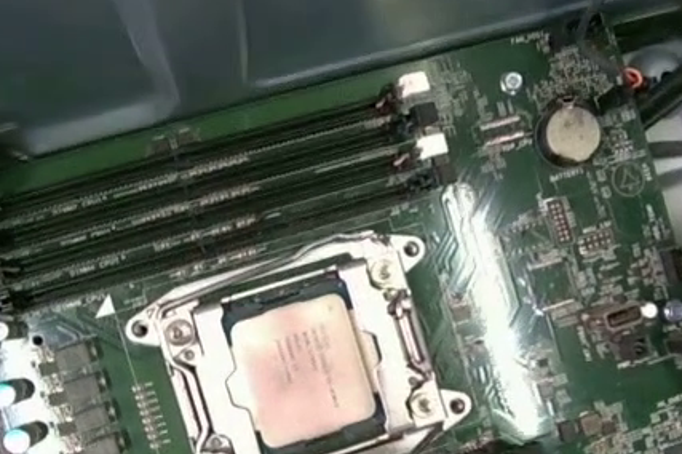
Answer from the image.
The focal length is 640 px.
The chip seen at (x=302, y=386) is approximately 4.3 centimetres in width.
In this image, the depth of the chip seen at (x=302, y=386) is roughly 20.5 centimetres.
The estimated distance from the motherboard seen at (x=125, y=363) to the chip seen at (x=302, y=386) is 5.8 centimetres.
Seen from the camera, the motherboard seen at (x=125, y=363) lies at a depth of 20.6 centimetres.
